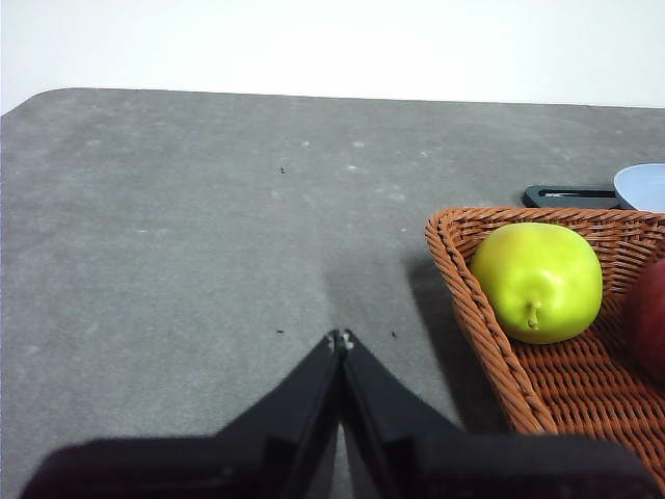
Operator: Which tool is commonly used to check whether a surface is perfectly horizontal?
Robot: A spirit level
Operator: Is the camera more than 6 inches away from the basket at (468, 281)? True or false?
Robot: True
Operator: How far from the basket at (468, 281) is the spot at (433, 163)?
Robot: 12.8 inches
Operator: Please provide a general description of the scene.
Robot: A brown container holding a yellow-green apple-like item and a dark red rounded item stands on the right side of a grey surface. Behind it are a flat dark object and part of a pale blue item, while the dark gripper appears blurred at the bottom of the view. Much of the surface is empty, and the background beyond it is plain and pale.
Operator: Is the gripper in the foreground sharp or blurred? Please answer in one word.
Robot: Blurred
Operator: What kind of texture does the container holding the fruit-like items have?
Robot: A woven, wicker-like texture
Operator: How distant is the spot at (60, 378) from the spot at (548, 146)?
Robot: 23.6 inches
